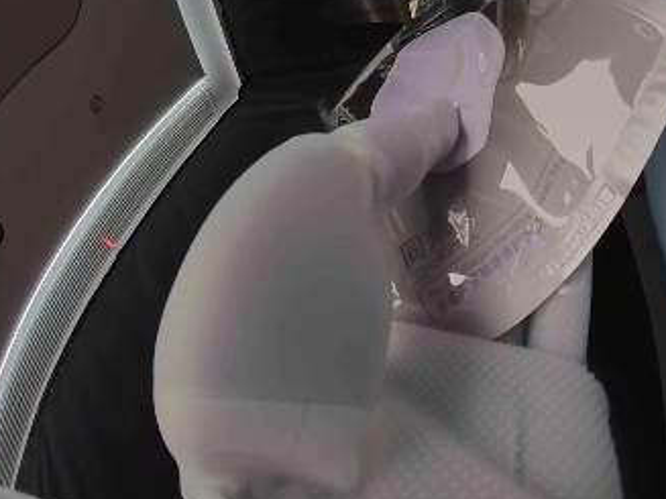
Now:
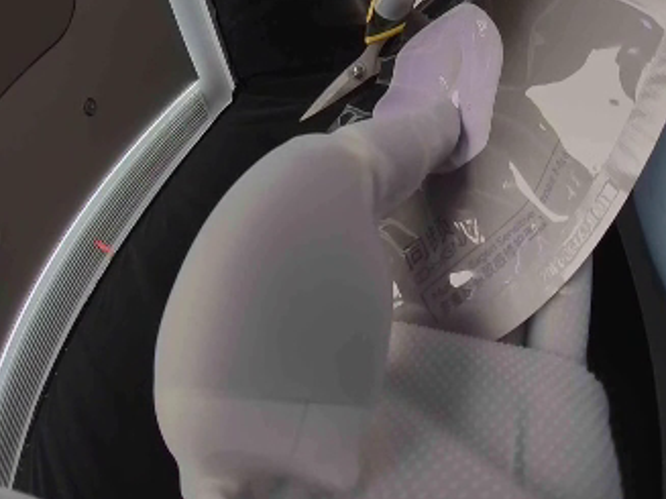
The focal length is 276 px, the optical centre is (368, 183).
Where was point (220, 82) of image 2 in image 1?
[227, 79]
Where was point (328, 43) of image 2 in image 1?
[335, 41]
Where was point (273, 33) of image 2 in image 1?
[280, 31]
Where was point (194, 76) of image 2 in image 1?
[200, 73]
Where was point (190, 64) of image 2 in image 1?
[196, 61]
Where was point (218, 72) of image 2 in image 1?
[225, 69]
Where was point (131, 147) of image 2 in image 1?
[137, 144]
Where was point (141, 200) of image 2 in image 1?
[147, 197]
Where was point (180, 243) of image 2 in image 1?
[185, 240]
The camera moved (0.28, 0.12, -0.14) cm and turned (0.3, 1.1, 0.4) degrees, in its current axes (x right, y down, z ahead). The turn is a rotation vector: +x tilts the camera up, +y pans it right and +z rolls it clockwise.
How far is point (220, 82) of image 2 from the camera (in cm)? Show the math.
In image 1: (227, 79)
Lens distortion: too large to triangulate
Depth by eye: about 151.4 cm
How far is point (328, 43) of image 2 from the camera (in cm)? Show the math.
In image 1: (335, 41)
Lens distortion: too large to triangulate
Depth by eye: about 134.8 cm
